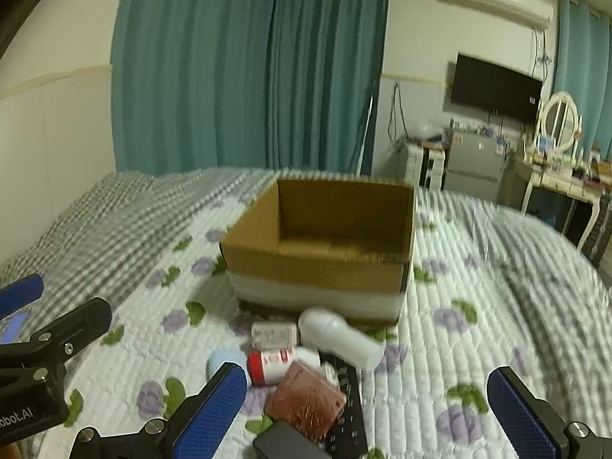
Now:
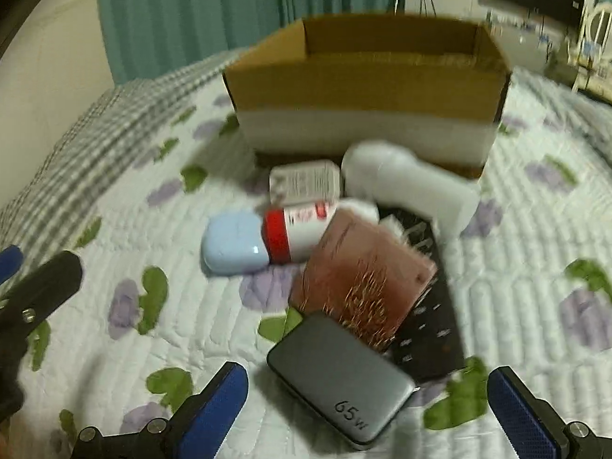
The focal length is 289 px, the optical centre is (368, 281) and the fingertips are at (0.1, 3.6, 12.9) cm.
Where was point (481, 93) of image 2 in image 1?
[389, 277]
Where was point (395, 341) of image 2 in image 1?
[326, 437]
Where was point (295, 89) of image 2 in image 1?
[269, 269]
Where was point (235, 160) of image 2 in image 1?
[225, 300]
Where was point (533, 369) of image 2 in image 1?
[413, 456]
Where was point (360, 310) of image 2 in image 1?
[305, 419]
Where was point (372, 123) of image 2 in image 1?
[318, 296]
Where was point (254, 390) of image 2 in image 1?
out of view
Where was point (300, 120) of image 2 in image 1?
[272, 288]
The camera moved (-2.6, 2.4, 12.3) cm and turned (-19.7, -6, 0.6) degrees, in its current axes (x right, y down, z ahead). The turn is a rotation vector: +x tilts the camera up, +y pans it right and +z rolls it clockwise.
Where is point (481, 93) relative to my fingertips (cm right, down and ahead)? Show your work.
Match in image 1: (389, 277)
Lens distortion: too large to triangulate
Estimated depth ≈ 15.4 cm
Right of the camera ≈ 7.7 cm
Down from the camera ≈ -12.7 cm
From the fingertips = (right, down, depth) − fingertips = (7.7, -12.7, 15.4) − (0.1, 3.6, 12.9) = (7.6, -16.3, 2.5) cm
Between the fingers? no
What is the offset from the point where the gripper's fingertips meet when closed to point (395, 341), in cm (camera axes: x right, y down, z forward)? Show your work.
Match in image 1: (326, 437)
Lens distortion: too large to triangulate
Estimated depth ≈ 16.2 cm
Right of the camera = (x − centre x) × depth / focal length = (395 − 368) × 16.2 / 289 = 1.5 cm
Down from the camera = (y − centre y) × depth / focal length = (341 − 281) × 16.2 / 289 = 3.4 cm
From the fingertips = (right, down, depth) − fingertips = (1.5, 3.4, 16.2) − (0.1, 3.6, 12.9) = (1.4, -0.2, 3.3) cm
Between the fingers? no
